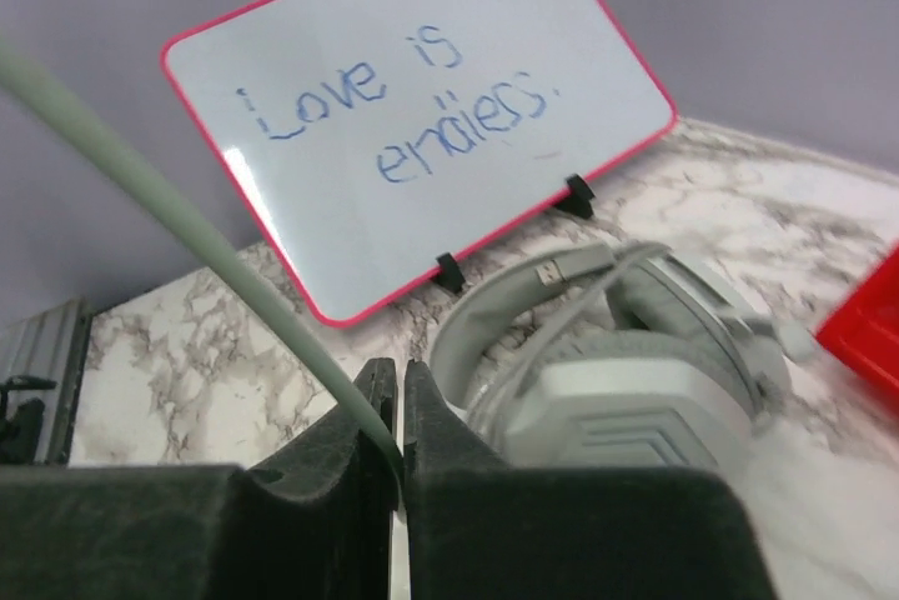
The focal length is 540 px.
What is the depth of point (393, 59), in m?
0.507
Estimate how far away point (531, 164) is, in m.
0.511
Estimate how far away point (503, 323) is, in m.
0.402
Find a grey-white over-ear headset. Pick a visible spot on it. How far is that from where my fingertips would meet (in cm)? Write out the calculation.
Where the fingertips would meet: at (400, 372), depth ≈ 14.9 cm
Grey-white over-ear headset: at (639, 394), depth ≈ 23.7 cm
Ahead = object depth - fingertip depth = 23.7 - 14.9 = 8.8 cm
Right of the fingertips ≈ 10.2 cm
Down from the fingertips ≈ 2.1 cm
Straight-line distance = √(ahead² + right² + down²) = √(8.8² + 10.2² + 2.1²) = 13.6 cm
